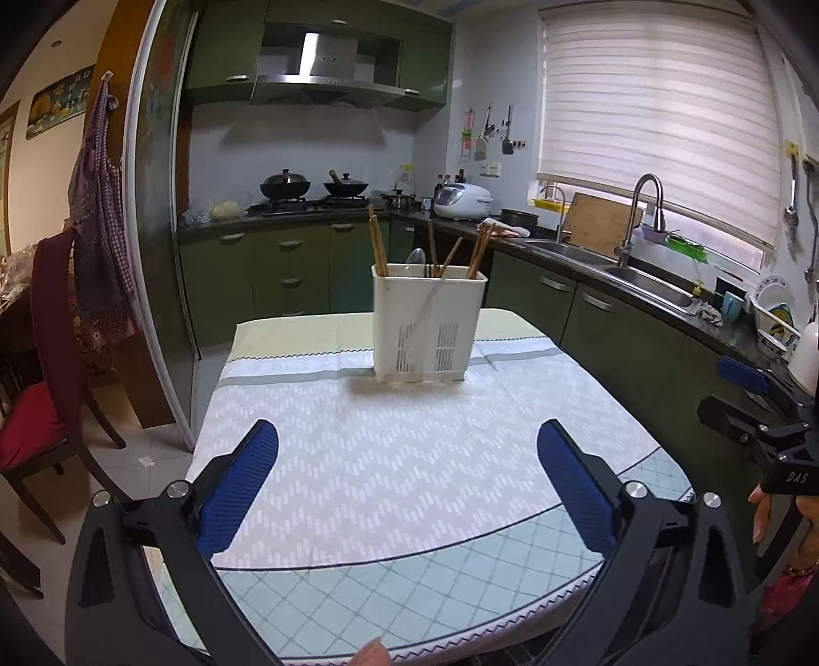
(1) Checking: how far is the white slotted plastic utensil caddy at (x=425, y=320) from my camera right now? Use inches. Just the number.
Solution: 16.0
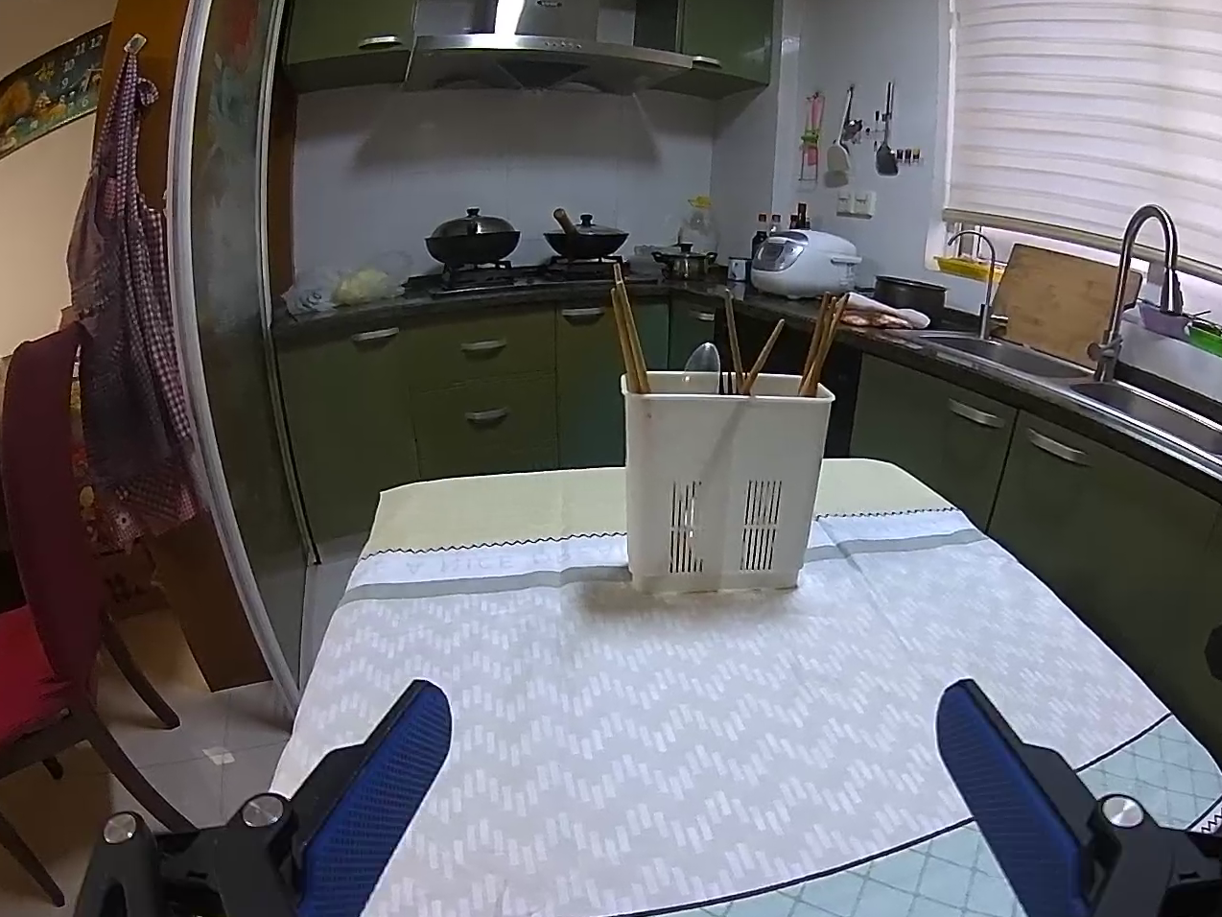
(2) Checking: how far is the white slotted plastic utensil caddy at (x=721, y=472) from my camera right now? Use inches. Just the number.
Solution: 16.1
